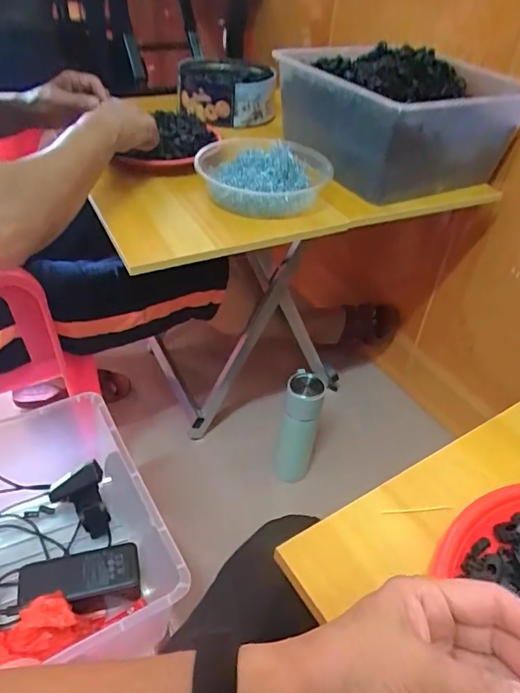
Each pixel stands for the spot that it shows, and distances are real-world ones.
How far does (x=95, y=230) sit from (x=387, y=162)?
43.7 centimetres

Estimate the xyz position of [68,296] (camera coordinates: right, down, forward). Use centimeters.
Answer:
(-31.9, -8.4, 84.5)

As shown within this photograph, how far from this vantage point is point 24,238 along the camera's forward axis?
1.651 feet

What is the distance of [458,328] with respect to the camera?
1081 millimetres

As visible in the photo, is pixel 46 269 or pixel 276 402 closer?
pixel 46 269

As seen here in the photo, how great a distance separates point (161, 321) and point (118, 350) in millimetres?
481

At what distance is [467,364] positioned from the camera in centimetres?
107.2

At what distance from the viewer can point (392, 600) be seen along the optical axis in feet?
0.841

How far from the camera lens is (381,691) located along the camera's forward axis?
0.216m

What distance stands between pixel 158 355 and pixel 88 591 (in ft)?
2.343

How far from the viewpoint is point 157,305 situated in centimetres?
80.5

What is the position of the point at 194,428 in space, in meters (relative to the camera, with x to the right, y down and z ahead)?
(-0.139, 0.174, 1.072)

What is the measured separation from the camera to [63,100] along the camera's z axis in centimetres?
77.2

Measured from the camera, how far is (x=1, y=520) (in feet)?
2.176

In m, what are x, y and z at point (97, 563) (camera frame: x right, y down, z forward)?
(-0.189, 0.252, 0.588)

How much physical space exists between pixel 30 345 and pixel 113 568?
324mm

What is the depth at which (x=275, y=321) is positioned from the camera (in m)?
1.123

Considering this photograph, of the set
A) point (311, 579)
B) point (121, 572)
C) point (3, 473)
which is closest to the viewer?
point (311, 579)

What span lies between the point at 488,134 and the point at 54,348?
0.727m

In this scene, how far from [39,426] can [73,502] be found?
0.423 feet

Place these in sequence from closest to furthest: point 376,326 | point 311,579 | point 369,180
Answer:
point 311,579, point 369,180, point 376,326

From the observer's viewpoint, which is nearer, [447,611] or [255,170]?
[447,611]

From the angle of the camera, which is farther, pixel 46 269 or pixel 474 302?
pixel 474 302
